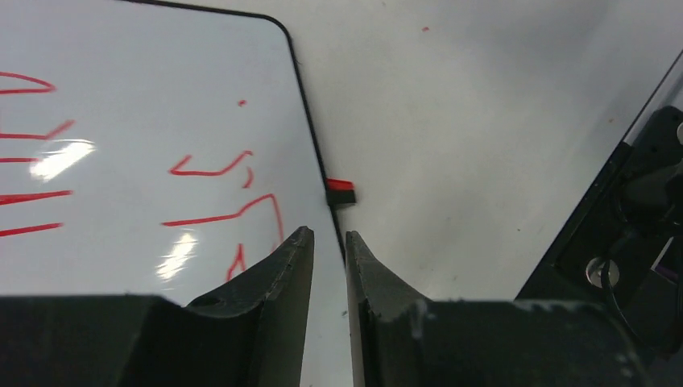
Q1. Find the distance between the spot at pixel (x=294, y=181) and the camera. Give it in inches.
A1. 12.9 in

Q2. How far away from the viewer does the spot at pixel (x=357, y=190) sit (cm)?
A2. 35.1 cm

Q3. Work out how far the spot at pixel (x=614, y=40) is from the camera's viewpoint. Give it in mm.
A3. 358 mm

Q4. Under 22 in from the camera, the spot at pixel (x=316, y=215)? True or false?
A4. True

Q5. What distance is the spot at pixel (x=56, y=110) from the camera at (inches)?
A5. 9.6 in

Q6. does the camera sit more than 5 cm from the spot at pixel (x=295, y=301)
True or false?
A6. True

